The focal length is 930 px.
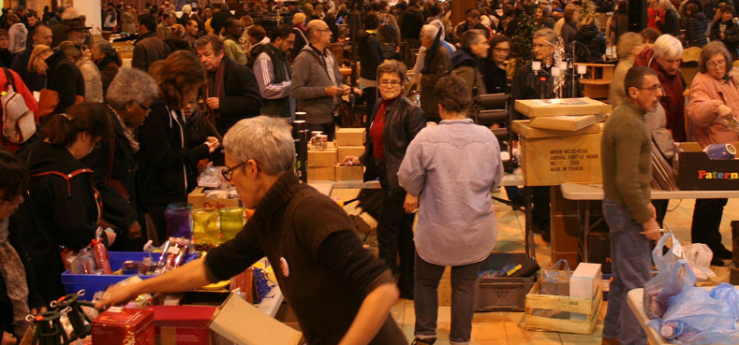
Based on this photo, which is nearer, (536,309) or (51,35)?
(536,309)

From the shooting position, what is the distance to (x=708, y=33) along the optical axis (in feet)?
49.8

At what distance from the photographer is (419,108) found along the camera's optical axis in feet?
15.7

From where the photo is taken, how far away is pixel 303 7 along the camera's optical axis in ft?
45.2

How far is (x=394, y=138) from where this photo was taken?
4.81 metres

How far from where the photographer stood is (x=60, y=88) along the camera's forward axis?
622 centimetres

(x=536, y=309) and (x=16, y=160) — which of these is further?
(x=536, y=309)

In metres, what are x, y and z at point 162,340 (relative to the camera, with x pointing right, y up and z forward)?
(-0.57, -0.46, 2.61)

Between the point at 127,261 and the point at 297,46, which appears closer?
the point at 127,261

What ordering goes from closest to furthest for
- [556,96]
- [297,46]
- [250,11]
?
1. [556,96]
2. [297,46]
3. [250,11]

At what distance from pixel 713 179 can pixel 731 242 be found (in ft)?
5.15

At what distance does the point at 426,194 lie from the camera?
4.19 meters

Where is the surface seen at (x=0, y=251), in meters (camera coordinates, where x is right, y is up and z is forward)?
(-1.11, -0.24, 2.91)

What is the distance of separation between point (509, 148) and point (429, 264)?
1.76 m

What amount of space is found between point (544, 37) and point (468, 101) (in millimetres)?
2760

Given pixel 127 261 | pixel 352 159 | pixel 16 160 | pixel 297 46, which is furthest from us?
pixel 297 46

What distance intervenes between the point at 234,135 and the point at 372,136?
2.85 m

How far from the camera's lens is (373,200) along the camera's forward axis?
5.74 meters

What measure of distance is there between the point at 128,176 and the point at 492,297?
205cm

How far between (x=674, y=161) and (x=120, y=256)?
3029 millimetres

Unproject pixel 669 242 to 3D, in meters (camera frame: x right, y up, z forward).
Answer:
(1.05, -0.25, 3.20)

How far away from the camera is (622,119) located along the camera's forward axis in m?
3.86

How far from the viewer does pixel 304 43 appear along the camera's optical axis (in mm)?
9150
